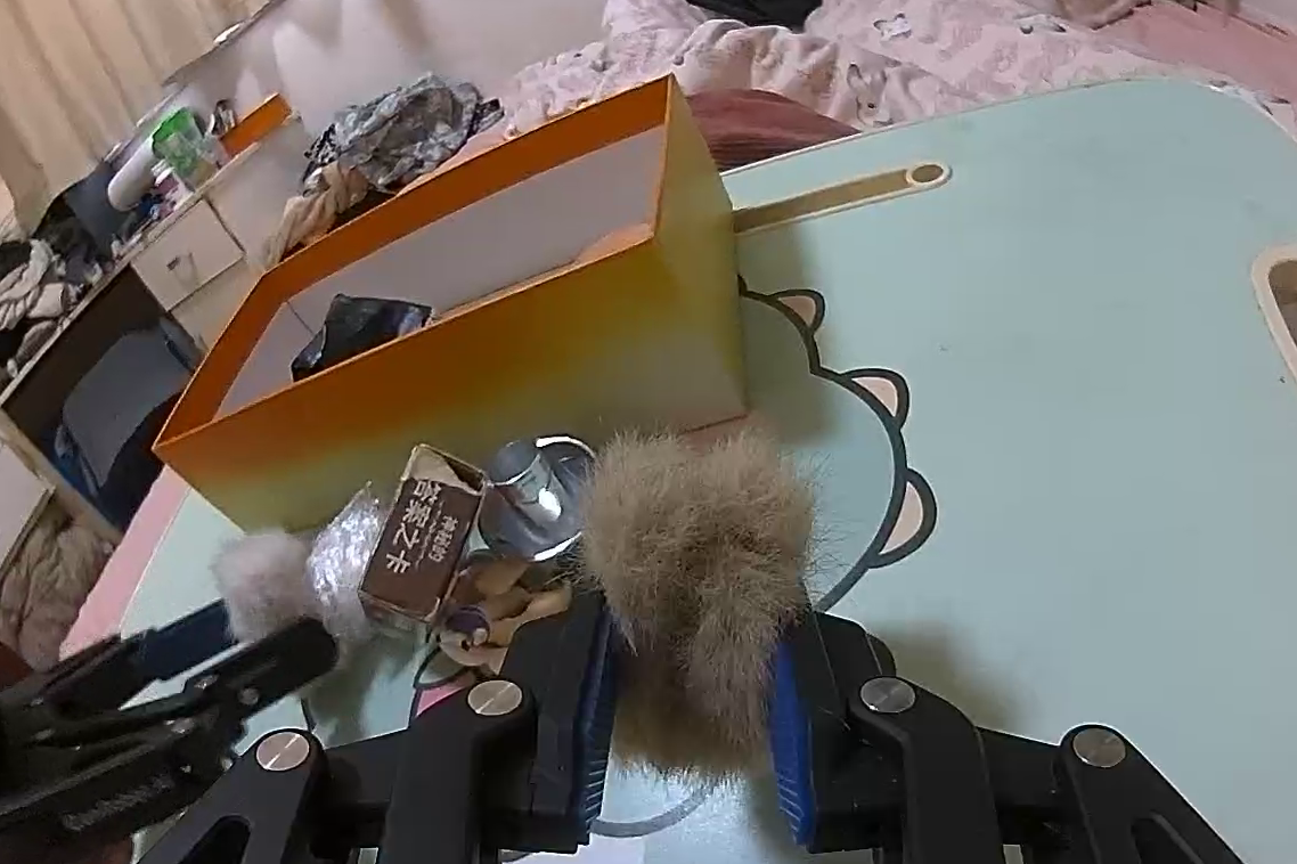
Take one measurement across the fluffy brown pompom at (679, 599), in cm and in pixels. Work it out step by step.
Real size ≈ 2.9 cm
Opposite edges: (606, 597), (809, 605)
Apparent size = √((809 - 606)² + (605 - 597)²) = 203 px
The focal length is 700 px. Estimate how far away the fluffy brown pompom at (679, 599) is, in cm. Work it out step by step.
Distance from the camera = focal length × real size / apparent size = 700 × 2.9 / 203 = 10.0 cm
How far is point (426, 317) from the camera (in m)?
0.224
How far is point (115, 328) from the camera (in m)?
1.476
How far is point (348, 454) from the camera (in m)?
0.222
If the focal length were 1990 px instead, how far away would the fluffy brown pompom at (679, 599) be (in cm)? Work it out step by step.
Distance from the camera = focal length × real size / apparent size = 1990 × 2.9 / 203 = 28.4 cm
